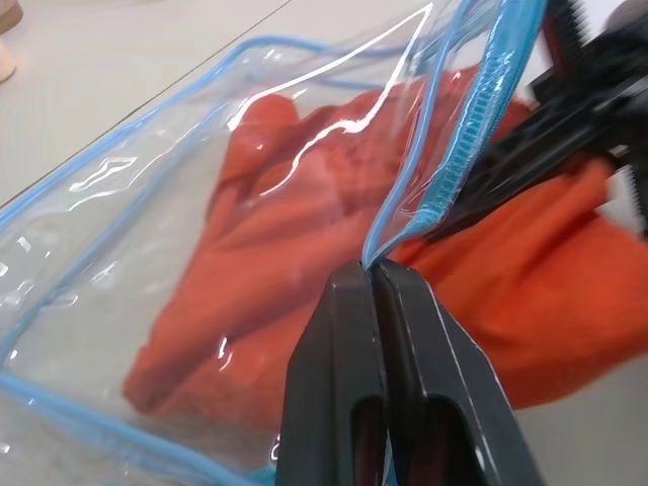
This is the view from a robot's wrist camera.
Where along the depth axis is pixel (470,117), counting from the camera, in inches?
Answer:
approximately 3.7 inches
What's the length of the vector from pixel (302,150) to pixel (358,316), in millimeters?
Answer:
approximately 119 millimeters
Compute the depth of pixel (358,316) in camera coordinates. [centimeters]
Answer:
approximately 6.8 centimeters
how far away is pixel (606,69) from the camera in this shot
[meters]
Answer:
approximately 0.128 meters
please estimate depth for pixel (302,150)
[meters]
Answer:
approximately 0.173 meters
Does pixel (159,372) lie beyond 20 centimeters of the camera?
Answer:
no
